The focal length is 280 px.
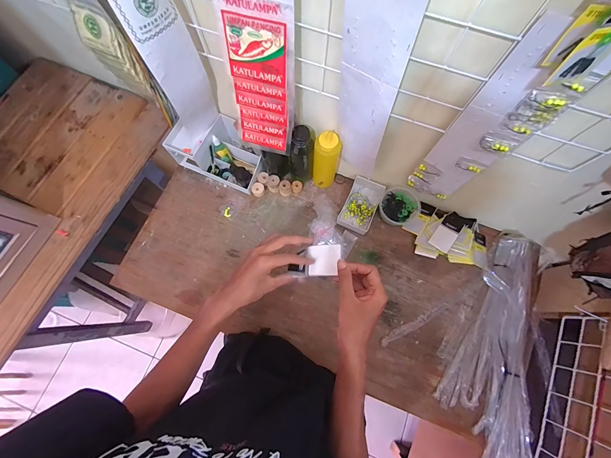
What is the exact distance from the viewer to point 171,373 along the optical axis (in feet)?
1.329

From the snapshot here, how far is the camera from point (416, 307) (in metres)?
0.684

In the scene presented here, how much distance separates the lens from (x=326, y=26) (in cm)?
40.9

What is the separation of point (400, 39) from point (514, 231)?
574 millimetres

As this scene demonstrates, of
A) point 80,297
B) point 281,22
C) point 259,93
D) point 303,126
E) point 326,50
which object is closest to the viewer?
point 281,22

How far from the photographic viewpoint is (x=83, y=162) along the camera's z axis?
69.3 cm

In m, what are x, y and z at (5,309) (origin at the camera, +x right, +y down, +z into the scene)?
(-0.647, 0.173, 0.601)

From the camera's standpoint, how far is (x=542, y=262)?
0.719 m

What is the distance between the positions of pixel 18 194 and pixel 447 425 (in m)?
1.125

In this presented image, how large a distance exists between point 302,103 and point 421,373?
0.653m

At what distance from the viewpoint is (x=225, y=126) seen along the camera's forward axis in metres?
0.768

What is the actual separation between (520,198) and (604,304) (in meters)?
0.286

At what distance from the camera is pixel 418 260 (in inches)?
28.10

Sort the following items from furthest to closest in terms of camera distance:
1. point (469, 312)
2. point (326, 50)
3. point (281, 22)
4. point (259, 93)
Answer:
point (469, 312)
point (259, 93)
point (326, 50)
point (281, 22)

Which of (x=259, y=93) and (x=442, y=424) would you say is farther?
(x=442, y=424)

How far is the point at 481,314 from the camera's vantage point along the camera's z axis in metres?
0.656

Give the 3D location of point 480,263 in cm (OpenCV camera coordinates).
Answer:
(42.9, 8.4, 68.5)

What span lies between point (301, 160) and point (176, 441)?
22.92 inches

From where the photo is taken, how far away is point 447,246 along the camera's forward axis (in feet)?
2.263

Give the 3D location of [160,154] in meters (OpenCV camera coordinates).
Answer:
(-0.403, -0.207, 0.778)

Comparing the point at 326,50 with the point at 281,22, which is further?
the point at 326,50

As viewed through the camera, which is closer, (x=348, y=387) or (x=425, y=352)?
(x=348, y=387)

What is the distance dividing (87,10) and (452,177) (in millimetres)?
783
